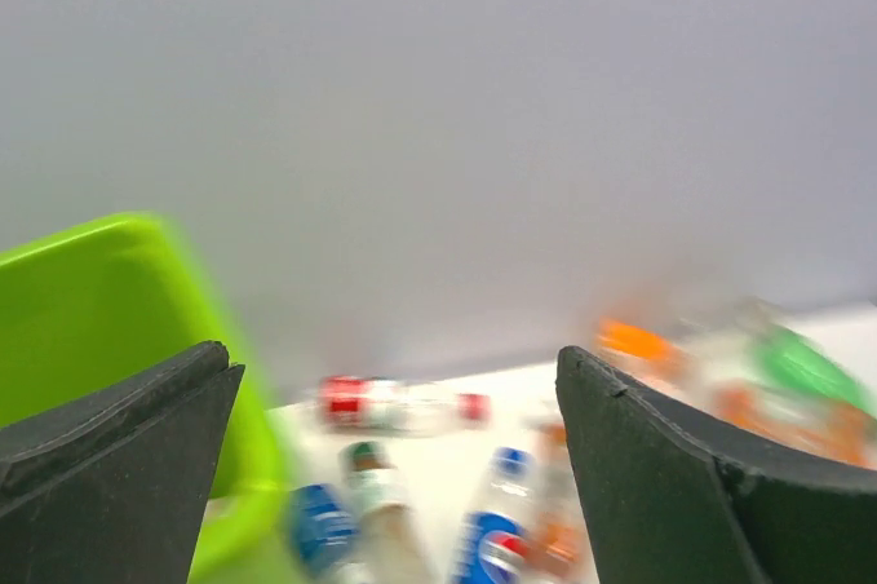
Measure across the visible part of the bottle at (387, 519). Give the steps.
Physical span ≈ 5.6 cm
Edge pixels: (359, 529), (410, 511)
Span in pixels = √((410 − 359)² + (529 − 511)²) = 54 px
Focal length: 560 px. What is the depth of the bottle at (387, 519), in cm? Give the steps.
Distance from the camera = focal length × physical span ÷ span in pixels = 560 × 5.6 ÷ 54 = 58.1 cm
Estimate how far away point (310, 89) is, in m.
0.48
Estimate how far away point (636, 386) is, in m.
0.11
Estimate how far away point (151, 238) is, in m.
0.39
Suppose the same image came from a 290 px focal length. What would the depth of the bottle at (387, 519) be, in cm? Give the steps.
Distance from the camera = focal length × physical span ÷ span in pixels = 290 × 5.6 ÷ 54 = 30.1 cm
